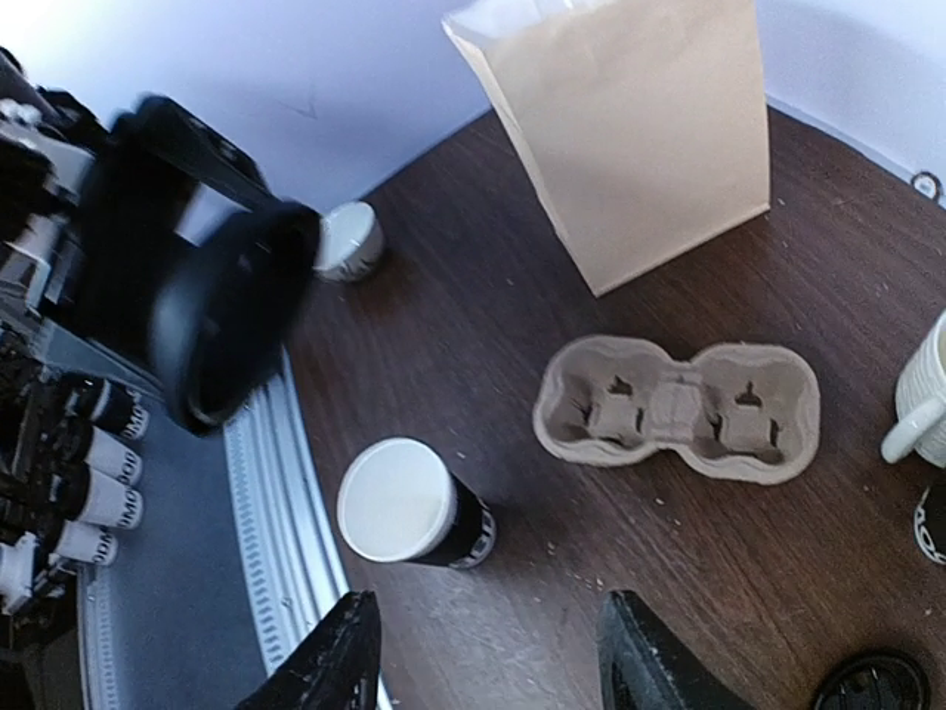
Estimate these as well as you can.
How far forward is the cup at x=405, y=509, measured from the fingertips along where the gripper points? Answer: 19 centimetres
Horizontally speaking, is the cup at x=405, y=509 right of the tool tip? Write 1 for yes and 0 for no. Answer: 0
